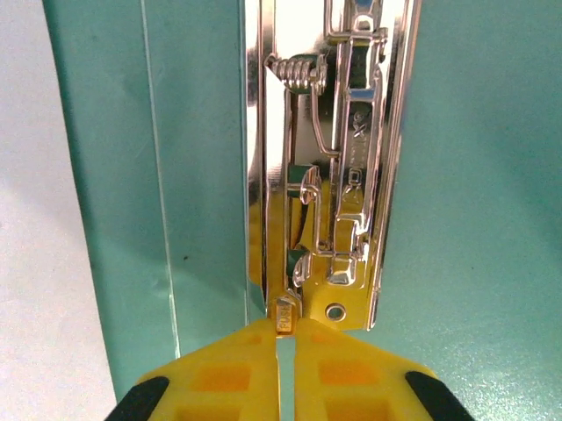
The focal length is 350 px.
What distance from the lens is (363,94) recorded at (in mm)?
72

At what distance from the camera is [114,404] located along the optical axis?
0.349 ft

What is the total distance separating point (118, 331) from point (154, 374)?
0.040m

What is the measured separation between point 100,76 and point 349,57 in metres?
0.054

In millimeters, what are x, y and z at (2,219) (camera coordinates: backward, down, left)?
(-85, 2, 70)

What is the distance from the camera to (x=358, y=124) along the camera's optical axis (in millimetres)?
75

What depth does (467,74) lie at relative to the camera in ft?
0.248

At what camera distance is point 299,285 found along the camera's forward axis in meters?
0.090

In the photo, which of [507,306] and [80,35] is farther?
[507,306]

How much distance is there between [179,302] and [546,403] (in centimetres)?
11.8

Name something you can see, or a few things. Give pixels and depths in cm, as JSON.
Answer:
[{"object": "metal clip", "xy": [342, 175], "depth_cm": 7.9}]

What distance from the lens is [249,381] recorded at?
0.063 metres

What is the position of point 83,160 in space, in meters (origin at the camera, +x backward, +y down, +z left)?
(-0.081, -0.012, 0.047)

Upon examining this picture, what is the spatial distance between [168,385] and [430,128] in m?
0.076

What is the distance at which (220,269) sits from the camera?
0.091 meters

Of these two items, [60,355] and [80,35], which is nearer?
[80,35]

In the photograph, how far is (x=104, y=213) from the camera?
0.279 ft
